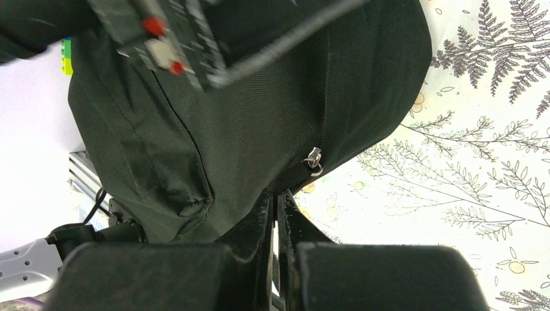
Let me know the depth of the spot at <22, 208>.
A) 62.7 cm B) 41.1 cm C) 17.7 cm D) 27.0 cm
A
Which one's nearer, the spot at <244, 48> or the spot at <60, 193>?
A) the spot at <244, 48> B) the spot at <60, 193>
A
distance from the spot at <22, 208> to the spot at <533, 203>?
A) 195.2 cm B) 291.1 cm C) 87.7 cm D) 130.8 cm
C
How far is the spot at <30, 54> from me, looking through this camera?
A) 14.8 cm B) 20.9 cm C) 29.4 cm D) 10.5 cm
D
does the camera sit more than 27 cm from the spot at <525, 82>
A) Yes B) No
B
